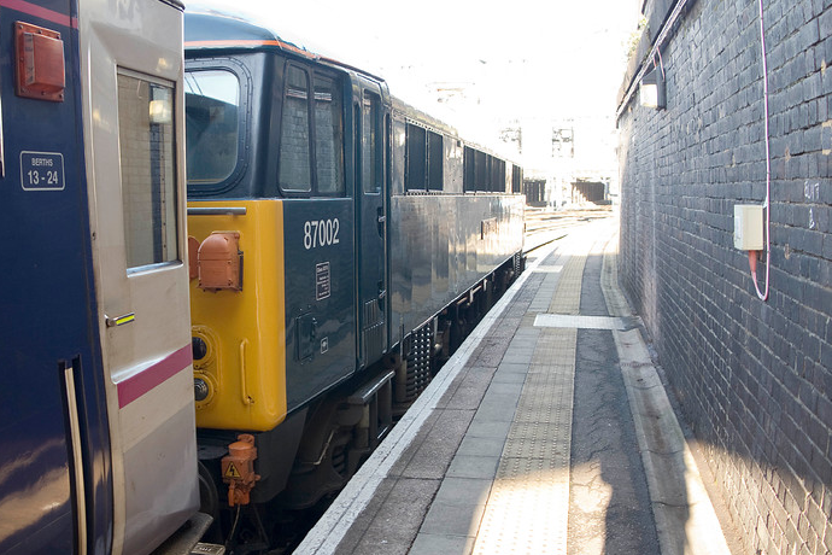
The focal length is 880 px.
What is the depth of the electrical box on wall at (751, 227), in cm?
430.9
